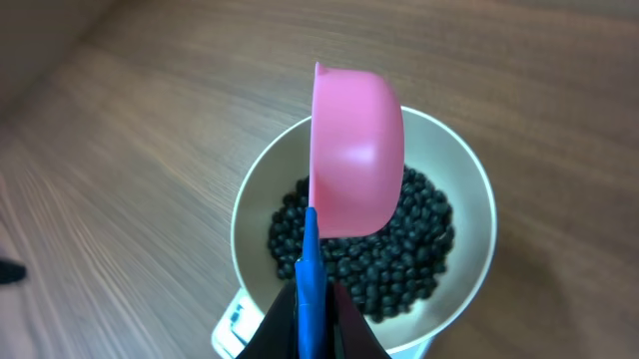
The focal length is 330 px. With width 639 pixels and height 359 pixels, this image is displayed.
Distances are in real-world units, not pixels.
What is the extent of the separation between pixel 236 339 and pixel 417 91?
30.5 cm

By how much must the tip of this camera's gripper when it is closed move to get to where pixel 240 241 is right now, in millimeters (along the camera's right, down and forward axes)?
(-53, 9, 132)

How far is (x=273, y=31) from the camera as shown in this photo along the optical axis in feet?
1.579

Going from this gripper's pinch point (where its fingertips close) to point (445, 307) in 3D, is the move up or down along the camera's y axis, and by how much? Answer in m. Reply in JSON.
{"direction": "down", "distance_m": 0.039}

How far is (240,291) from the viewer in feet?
0.960

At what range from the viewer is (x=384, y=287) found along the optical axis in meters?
0.225

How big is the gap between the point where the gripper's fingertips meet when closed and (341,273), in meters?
0.139

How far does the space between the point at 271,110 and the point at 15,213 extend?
1.399 feet

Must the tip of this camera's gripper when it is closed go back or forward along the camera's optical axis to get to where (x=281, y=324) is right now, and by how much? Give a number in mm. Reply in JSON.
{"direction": "back", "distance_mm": 27}

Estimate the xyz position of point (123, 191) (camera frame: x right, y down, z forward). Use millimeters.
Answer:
(-257, 17, 429)

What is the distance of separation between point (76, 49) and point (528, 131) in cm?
81.3

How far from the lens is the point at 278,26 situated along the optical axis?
0.482 meters

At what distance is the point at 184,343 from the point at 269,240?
153 millimetres

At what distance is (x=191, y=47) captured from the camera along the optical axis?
53.0cm

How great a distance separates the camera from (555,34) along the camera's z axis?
331 millimetres

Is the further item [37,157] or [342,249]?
[37,157]

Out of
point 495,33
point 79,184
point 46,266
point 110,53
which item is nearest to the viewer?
point 495,33

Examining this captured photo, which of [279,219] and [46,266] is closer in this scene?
[279,219]

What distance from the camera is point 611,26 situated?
31.6 centimetres

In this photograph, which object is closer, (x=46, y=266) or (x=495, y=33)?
(x=495, y=33)

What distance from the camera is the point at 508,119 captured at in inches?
12.11

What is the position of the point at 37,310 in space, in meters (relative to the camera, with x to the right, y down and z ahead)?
(-0.335, 0.159, 0.386)

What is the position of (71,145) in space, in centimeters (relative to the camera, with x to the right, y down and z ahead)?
(-39.3, -5.4, 51.5)

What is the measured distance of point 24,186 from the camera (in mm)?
505

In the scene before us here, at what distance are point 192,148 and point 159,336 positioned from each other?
22.4cm

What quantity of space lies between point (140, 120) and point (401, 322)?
46.1 centimetres

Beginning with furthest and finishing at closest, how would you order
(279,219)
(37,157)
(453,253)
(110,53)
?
(110,53) > (37,157) > (279,219) > (453,253)
